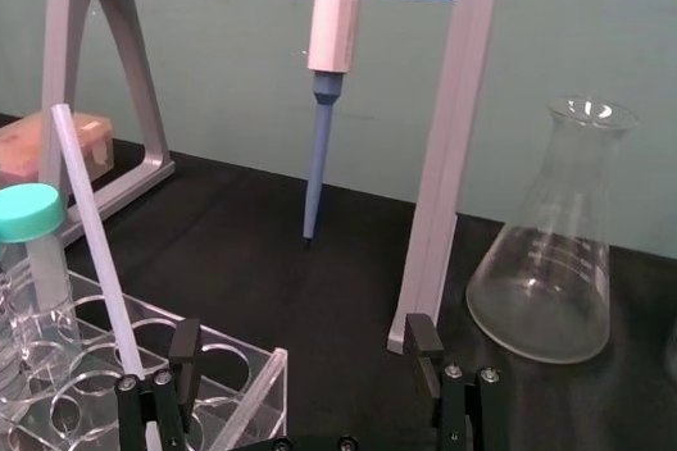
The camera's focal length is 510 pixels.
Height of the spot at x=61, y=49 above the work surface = 157 mm
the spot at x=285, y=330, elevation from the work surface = 0 mm
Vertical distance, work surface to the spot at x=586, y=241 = 84 mm
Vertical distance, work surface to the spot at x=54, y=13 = 180 mm
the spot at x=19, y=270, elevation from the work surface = 101 mm
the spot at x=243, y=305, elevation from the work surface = 0 mm
